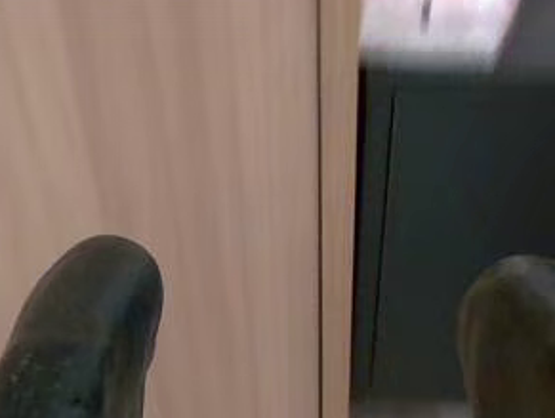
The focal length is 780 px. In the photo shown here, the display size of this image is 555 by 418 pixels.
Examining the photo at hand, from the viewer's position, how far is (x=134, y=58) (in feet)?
1.148

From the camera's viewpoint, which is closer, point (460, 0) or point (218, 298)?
point (218, 298)

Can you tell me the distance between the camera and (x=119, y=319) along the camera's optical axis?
0.081 m

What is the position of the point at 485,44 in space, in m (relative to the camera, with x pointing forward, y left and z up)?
(0.537, -0.139, 0.110)

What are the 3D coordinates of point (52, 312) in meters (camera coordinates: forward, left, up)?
(0.080, 0.024, -0.011)

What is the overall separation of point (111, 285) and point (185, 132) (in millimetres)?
288

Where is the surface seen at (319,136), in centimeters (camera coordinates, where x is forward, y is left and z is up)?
(37.1, -1.9, 3.4)

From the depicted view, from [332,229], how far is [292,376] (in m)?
0.118

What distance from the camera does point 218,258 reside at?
0.419 meters

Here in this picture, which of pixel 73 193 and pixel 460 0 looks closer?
pixel 73 193

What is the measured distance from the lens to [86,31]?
13.53 inches

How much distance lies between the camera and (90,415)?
0.210ft

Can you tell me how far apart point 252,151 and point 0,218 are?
0.479 ft

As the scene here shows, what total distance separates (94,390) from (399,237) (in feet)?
1.866

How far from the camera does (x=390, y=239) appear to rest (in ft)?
2.055

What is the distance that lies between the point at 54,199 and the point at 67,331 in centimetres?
34.3

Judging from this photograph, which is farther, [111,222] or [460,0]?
[460,0]

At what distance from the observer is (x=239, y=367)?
473 mm

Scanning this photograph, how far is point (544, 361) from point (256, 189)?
31.4cm

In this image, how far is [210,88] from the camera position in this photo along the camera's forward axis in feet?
1.168

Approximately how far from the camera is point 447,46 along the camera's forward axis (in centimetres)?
53.8
